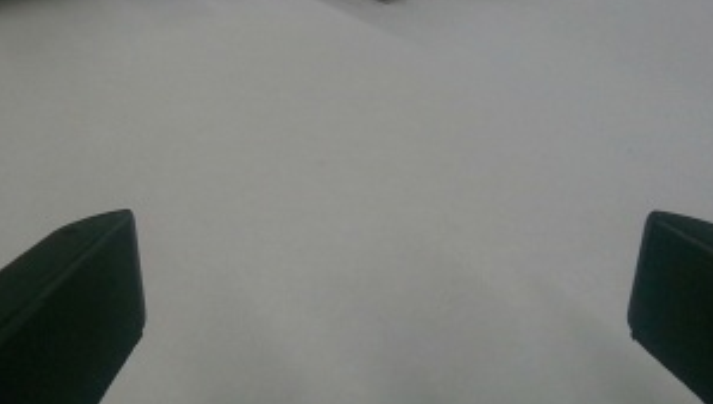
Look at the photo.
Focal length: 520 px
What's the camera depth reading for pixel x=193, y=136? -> 0.227 m
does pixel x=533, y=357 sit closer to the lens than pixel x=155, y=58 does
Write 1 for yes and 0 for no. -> 1
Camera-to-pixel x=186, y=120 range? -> 0.239 m
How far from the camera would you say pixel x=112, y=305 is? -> 0.076 m
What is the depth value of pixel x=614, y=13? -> 0.303 m
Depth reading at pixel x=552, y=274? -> 0.162 m
